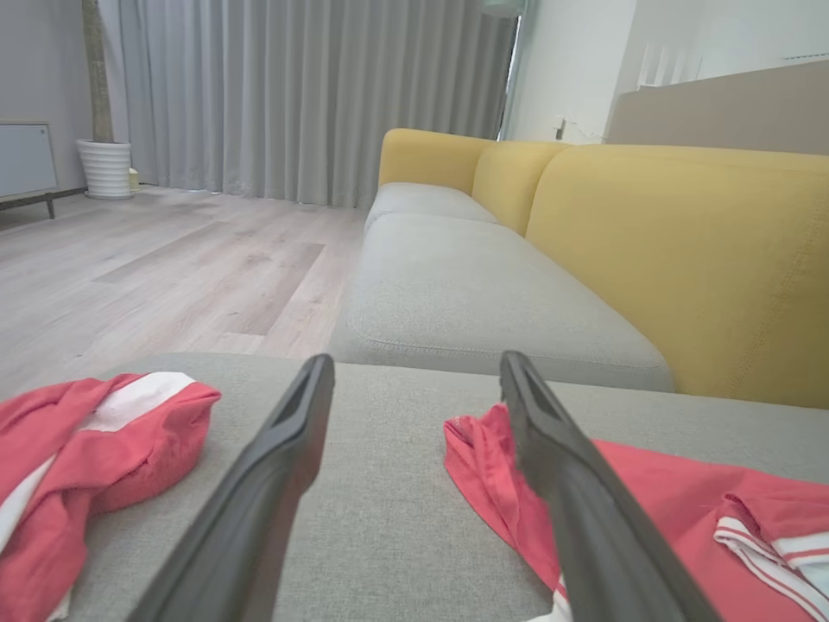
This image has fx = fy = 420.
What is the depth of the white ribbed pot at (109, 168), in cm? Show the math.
True size ≈ 28.8 cm
Edges: (83, 170), (129, 168)
Size in pixels = sqrt((129 - 83)^2 + (170 - 168)^2) = 46 px
Depth = focal length * true size / size in pixels = 420 * 28.8 / 46 = 263.0 cm
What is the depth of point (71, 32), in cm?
259.8
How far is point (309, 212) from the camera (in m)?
3.255
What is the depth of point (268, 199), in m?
3.616
